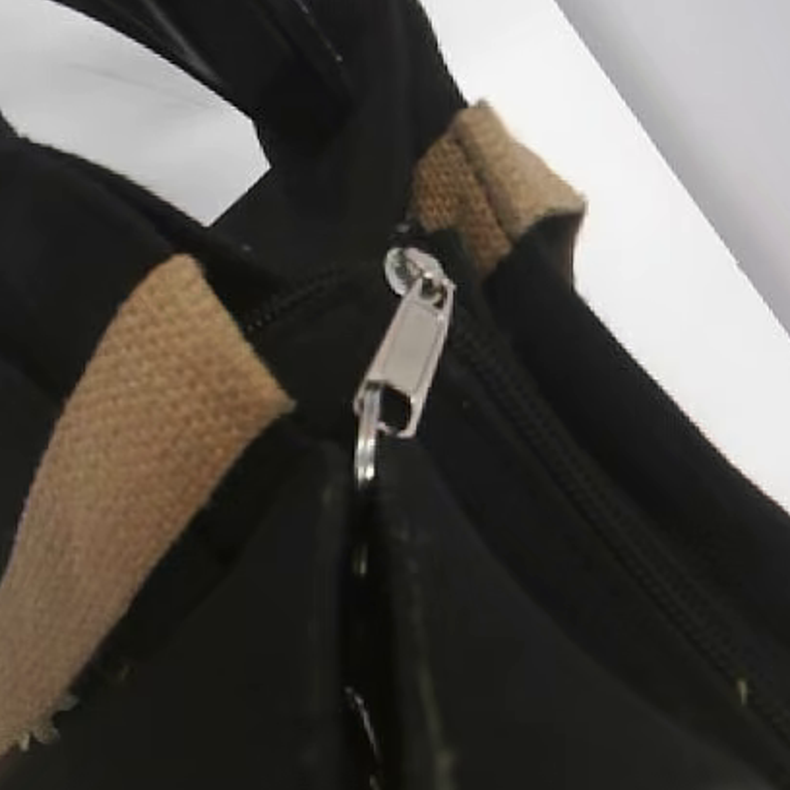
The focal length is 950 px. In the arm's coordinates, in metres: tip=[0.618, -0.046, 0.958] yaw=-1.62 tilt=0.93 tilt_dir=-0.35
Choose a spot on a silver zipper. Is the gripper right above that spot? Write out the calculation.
Silver zipper: at (390, 403)
Where the gripper would land: (121, 670)
Offset right in the picture ~ 0.003 m
Offset up in the picture ~ 0.016 m
Picture right, in the arm's axes = (cos(yaw), sin(yaw)) = (cos(-1.62), sin(-1.62)) = (-0.049, -0.999)
Picture up, in the arm's axes = (-sin(yaw), cos(yaw)) = (0.999, -0.049)
Move = offset right * picture right + offset up * picture up = 0.003 * (-0.049, -0.999) + 0.016 * (0.999, -0.049) = (0.016, -0.004) m
Target = tip + move = (0.618, -0.046) + (0.016, -0.004) = (0.634, -0.050) m
Distance to move = sqrt(0.016**2 + (-0.004)**2) = 0.016 m
Lined up (within 0.02 m)? 0.016 < 0.02, so yes
